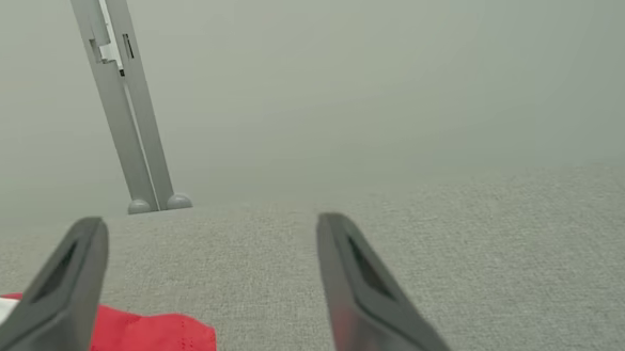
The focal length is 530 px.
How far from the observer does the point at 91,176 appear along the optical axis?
0.81m

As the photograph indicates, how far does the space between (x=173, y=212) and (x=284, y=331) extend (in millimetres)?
224

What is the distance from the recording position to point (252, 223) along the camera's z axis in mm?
461

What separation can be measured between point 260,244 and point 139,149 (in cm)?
45.3

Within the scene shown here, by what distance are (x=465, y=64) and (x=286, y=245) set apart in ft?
1.52

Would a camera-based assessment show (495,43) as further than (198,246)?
Yes

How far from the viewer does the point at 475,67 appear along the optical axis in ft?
2.53

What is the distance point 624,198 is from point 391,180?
40.0 cm

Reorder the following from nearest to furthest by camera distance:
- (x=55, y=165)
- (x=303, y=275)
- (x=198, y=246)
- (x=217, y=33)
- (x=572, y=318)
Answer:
(x=572, y=318)
(x=303, y=275)
(x=198, y=246)
(x=217, y=33)
(x=55, y=165)

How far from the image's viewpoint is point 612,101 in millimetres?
798

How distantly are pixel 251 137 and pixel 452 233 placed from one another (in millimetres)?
441

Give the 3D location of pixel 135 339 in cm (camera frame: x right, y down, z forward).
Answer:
(-8.9, 8.5, 25.6)

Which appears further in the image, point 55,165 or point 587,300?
point 55,165

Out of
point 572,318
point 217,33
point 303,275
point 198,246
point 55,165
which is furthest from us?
point 55,165

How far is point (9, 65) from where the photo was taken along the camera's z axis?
0.73 metres

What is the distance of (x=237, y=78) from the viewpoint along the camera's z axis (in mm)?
758

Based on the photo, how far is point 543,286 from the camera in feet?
1.14

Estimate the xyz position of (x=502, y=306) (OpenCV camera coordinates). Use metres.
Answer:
(0.107, 0.076, 0.332)

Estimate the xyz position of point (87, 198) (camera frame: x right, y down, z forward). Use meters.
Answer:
(-0.369, 0.039, 0.823)

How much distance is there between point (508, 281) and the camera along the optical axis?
0.35m

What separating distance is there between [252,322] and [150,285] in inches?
3.69

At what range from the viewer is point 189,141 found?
2.604 feet
